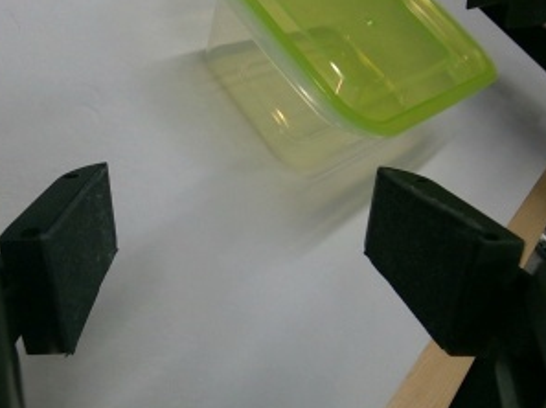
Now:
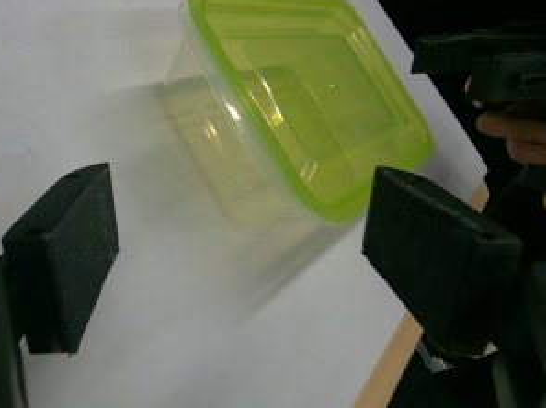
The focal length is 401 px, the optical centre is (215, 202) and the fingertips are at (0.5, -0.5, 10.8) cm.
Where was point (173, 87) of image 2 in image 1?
[216, 52]
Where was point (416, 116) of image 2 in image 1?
[470, 45]
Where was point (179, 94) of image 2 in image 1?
[223, 57]
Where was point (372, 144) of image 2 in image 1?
[421, 76]
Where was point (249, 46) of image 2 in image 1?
out of view
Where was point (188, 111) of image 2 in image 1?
[233, 71]
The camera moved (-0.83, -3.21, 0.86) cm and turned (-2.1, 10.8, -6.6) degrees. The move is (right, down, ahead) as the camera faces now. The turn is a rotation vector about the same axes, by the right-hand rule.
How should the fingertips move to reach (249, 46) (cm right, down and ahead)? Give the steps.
Match in image 1: out of view, so can't triangulate
Depth ≈ 16.5 cm
Right of the camera = (x − centre x) × depth ÷ focal length = (249 − 215) × 16.5 ÷ 401 = 1.4 cm
Down from the camera = (y − centre y) × depth ÷ focal length = (46 − 202) × 16.5 ÷ 401 = -6.4 cm
From the fingertips = (right, down, depth) − fingertips = (1.4, -6.4, 16.5) − (0.5, -0.5, 10.8) = (0.9, -5.9, 5.7) cm
If I closed now, would that point be between the fingertips? no
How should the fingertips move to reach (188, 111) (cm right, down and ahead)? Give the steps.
Match in image 1: (233, 71)
Lens distortion: small
With the camera's turn undone = (233, 71) rotated by (2.1, -10.8, 6.6) degrees = (173, 52)
Parallax in y = 52 − 111 = -59 px
Pixels from centre = 52 − 202 = -150 px
Depth = (focal length × move down − pixels from centre × move ahead) ÷ parallax = (401 × (-3.21) − (-150) × 0.86) ÷ (-59) = (-1287.21 − (-129)) ÷ (-59) = -1158.21 ÷ (-59) = 19.6 cm
Right of the camera = (x − centre x) × depth ÷ focal length = (188 − 215) × 19.6 ÷ 401 = -1.3 cm
Down from the camera = (y − centre y) × depth ÷ focal length = (111 − 202) × 19.6 ÷ 401 = -4.4 cm
From the fingertips = (right, down, depth) − fingertips = (-1.3, -4.4, 19.6) − (0.5, -0.5, 10.8) = (-1.8, -3.9, 8.8) cm
If I closed now, would that point be between the fingertips? no
